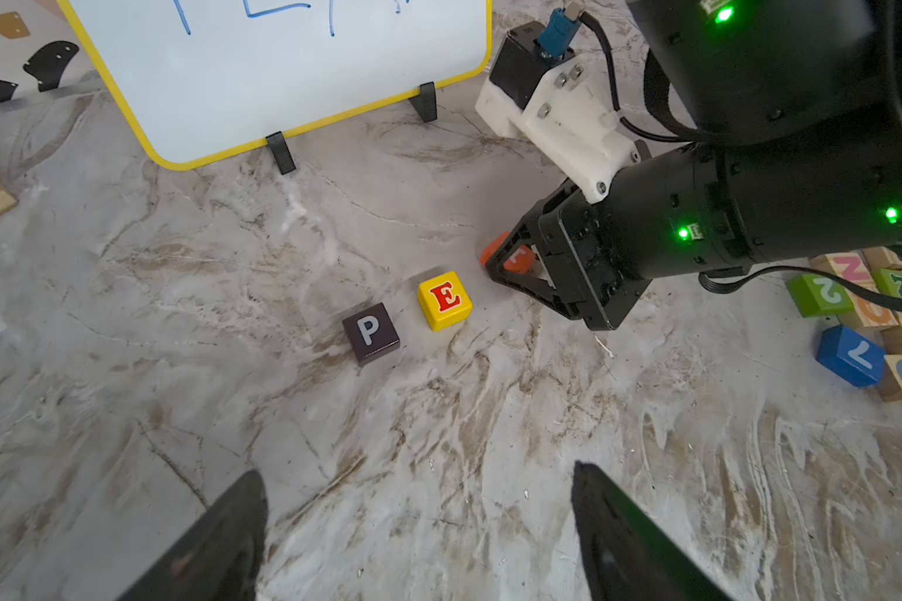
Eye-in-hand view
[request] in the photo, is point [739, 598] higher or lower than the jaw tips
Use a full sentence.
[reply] Point [739, 598] is lower in the photo.
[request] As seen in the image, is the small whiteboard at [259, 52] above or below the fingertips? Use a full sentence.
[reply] In the image, the small whiteboard at [259, 52] is above the fingertips.
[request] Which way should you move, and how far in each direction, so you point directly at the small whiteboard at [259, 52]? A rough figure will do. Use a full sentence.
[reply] To line the gripper up with the small whiteboard at [259, 52], it should move 12 cm left and 9 cm up.
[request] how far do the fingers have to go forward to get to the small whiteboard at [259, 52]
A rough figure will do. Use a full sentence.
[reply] The axial distance from the jaws to the small whiteboard at [259, 52] is 26 cm.
